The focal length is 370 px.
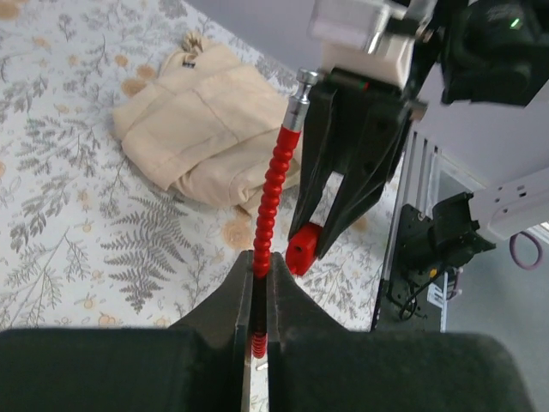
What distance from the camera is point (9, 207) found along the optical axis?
0.397m

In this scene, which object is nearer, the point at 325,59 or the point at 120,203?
the point at 325,59

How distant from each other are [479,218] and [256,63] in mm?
459

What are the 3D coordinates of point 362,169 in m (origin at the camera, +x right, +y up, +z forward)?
(0.061, 0.025, 0.259)

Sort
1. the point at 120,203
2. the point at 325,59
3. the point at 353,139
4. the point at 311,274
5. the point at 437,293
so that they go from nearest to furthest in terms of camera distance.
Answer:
the point at 325,59, the point at 353,139, the point at 120,203, the point at 311,274, the point at 437,293

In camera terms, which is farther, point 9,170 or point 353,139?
point 9,170

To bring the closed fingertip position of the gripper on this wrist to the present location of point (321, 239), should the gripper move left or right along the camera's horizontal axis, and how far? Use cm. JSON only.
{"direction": "right", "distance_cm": 4.0}

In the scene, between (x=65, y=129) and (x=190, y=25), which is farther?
(x=190, y=25)

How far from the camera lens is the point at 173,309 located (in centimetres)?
42.6

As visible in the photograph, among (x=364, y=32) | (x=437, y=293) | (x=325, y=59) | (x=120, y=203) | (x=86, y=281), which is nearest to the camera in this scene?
(x=364, y=32)

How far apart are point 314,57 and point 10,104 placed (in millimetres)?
525

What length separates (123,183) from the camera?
1.533 ft

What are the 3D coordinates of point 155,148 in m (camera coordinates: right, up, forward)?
(-0.151, 0.072, 0.466)

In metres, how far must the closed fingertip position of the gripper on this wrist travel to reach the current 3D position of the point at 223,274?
0.337

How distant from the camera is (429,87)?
2.403ft

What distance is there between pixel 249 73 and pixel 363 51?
417 millimetres

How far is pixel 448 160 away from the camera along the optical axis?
0.824 metres

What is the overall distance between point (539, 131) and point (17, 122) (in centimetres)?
88.4

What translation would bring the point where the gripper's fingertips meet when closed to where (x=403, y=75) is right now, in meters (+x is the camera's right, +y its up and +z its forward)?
(0.086, 0.102, 0.084)

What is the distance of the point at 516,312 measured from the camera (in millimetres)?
693

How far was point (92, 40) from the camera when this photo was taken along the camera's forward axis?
21.51 inches

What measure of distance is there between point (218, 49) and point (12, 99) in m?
0.311

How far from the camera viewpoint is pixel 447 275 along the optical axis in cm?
65.4

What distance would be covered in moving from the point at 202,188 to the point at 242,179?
55 millimetres

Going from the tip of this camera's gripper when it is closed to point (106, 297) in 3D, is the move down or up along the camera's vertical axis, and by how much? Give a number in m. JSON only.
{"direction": "down", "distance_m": 0.080}

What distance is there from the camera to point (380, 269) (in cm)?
59.6

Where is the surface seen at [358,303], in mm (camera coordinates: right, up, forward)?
(125, -144, 547)
